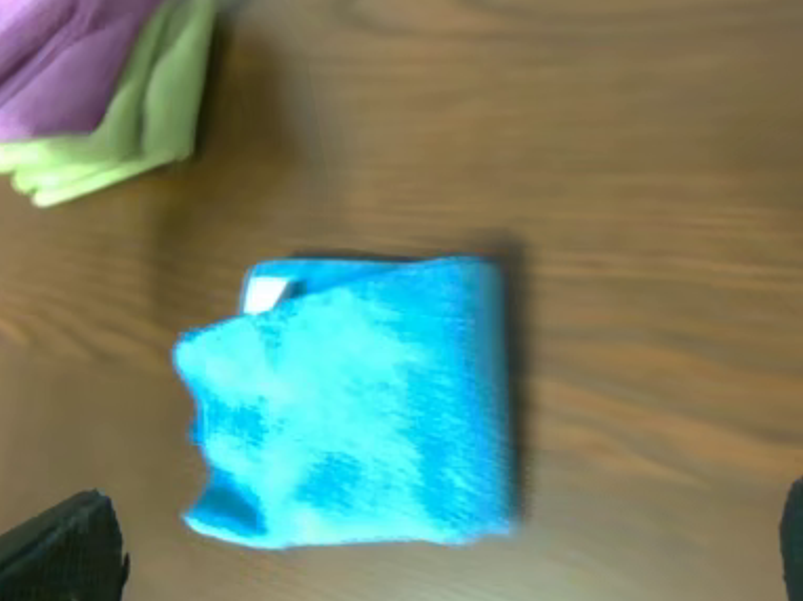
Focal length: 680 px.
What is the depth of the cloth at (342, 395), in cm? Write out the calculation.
Physical size ≈ 13.1 cm
Edges: (339, 262), (346, 543)
Size in pixels = √((346 − 339)² + (543 − 262)²) = 281 px
Distance from the camera = focal length × physical size / size in pixels = 680 × 13.1 / 281 = 31.7 cm
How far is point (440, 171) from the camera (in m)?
0.356
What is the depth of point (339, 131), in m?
0.400
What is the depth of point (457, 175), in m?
0.350
